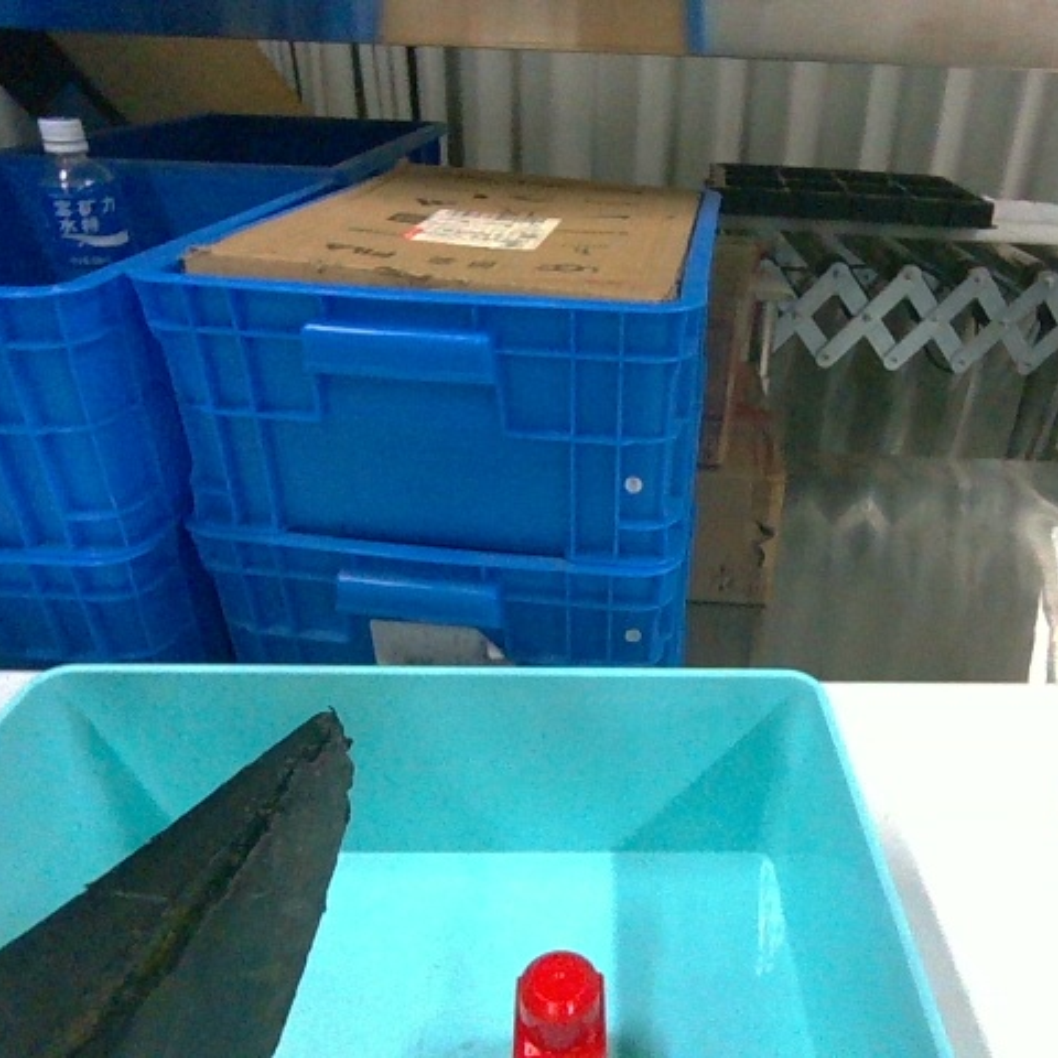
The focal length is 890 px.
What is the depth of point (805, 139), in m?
1.840
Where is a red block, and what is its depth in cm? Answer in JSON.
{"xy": [560, 1006], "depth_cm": 28.1}
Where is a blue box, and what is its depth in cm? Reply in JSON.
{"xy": [752, 805], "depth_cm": 39.1}
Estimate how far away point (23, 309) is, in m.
0.447
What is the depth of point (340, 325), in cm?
46.9
